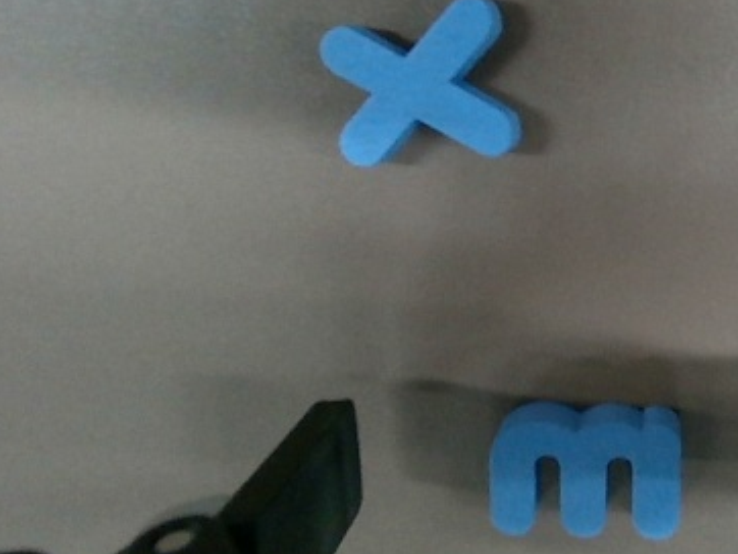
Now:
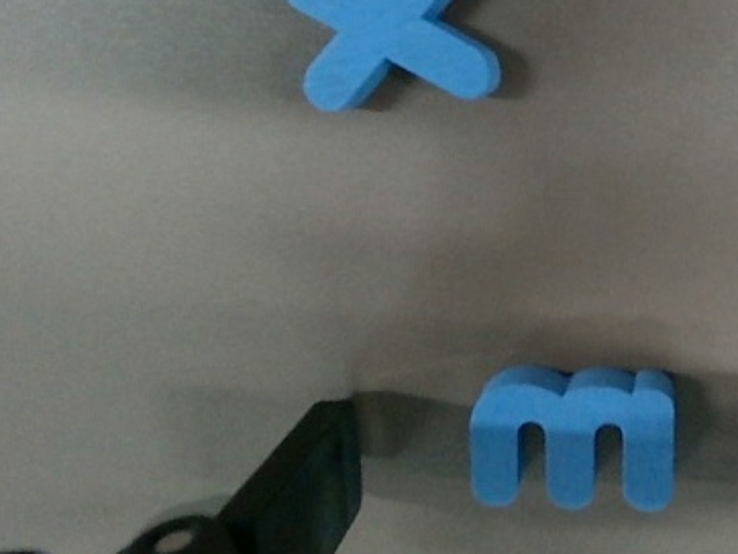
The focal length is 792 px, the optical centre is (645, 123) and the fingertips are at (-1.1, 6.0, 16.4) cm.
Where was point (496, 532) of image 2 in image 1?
[509, 550]
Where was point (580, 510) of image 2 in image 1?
[591, 538]
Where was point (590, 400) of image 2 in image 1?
[603, 435]
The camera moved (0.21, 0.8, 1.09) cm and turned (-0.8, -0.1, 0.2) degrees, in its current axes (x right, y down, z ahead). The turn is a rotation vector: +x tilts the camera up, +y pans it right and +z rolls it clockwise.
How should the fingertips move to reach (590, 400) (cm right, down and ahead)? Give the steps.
Match in image 1: (603, 435)
Lens distortion: small
Without the rotation = (603, 435) rotated by (0.8, 0.1, -0.2) degrees = (606, 422)
Parallax in y = 422 - 400 = 22 px
Pixels from centre = 422 - 123 = 299 px
Depth = (focal length * move down - pixels from centre * move ahead) / parallax = (792 * 0.8 - 299 * 1.09) / 22 = (633.6 - 325.91) / 22 = 307.69 / 22 = 14.0 cm
Right of the camera = (x - centre x) * depth / focal length = (590 - 645) * 14.0 / 792 = -1.0 cm
Down from the camera = (y - centre y) * depth / focal length = (400 - 123) * 14.0 / 792 = 4.9 cm
Offset = (right, down, depth) - fingertips = (-1.0, 4.9, 14.0) - (-1.1, 6.0, 16.4) = (0.1, -1.1, -2.4) cm
Between the fingers? maybe
